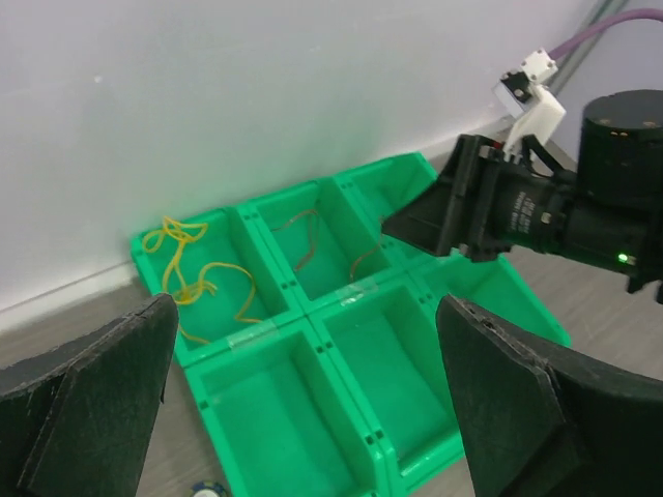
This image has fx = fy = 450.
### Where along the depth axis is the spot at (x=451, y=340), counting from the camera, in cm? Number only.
13.6

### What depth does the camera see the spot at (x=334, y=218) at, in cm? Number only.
56.0

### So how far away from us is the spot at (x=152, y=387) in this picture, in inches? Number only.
4.8

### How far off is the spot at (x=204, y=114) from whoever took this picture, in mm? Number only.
416

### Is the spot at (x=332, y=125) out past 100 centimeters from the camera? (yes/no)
no

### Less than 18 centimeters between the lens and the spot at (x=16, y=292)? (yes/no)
no

